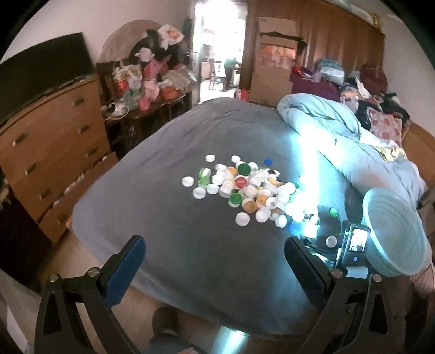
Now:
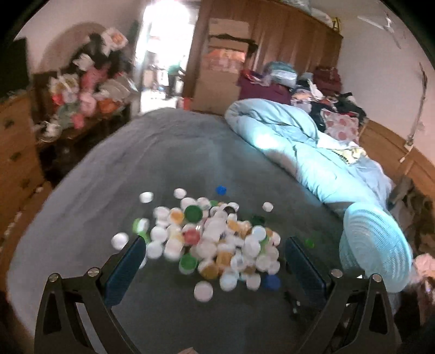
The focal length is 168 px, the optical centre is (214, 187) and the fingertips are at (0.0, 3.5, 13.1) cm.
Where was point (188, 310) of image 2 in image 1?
[229, 228]
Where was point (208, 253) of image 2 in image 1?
[251, 193]
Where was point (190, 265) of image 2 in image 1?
[236, 200]
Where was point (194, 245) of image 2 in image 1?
[241, 188]
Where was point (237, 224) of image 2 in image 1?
[275, 181]
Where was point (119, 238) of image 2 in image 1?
[187, 179]
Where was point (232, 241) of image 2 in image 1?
[269, 188]
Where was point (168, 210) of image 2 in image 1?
[226, 167]
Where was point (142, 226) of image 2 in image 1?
[205, 173]
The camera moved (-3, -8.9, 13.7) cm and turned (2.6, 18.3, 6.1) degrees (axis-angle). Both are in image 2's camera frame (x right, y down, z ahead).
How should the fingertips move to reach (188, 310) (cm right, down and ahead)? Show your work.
Match in image 1: (229, 228)
Lens distortion: too large to triangulate
Depth ≈ 21.7 cm
Right of the camera ≈ -4.3 cm
Down from the camera ≈ 20.0 cm
From the fingertips = (right, down, depth) - fingertips = (-4.3, 20.0, 21.7) - (0.0, 3.5, 13.1) = (-4.3, 16.5, 8.6) cm
Between the fingers? no
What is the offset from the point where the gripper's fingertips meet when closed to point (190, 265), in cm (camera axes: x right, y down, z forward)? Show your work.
Match in image 1: (236, 200)
Lens distortion: too large to triangulate
Depth ≈ 27.5 cm
Right of the camera ≈ -4.4 cm
Down from the camera ≈ 13.8 cm
From the fingertips = (right, down, depth) - fingertips = (-4.4, 13.8, 27.5) - (0.0, 3.5, 13.1) = (-4.4, 10.3, 14.4) cm
Between the fingers? no
